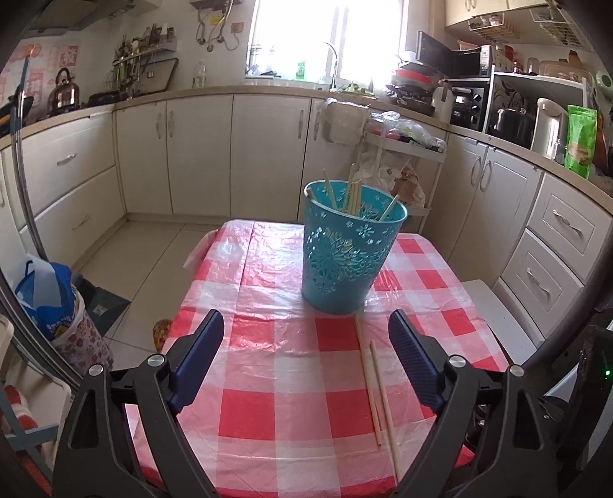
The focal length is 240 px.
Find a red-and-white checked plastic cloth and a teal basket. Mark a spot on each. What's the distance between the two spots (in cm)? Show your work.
Red-and-white checked plastic cloth: pixel (277, 421), depth ≈ 18.9 cm
Teal basket: pixel (345, 249), depth ≈ 26.0 cm
Offset in the image plane ≈ 18.6 cm
Depth offset = 26.0 - 18.9 = 7.1 cm
Straight-line distance = sqrt(offset in the image plane^2 + depth offset^2) = sqrt(18.6^2 + 7.1^2) = 19.9 cm
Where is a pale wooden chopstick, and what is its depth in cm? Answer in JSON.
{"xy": [373, 348], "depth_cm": 28.3}
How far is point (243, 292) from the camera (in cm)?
34.1
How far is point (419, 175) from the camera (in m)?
1.074
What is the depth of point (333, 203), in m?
0.336
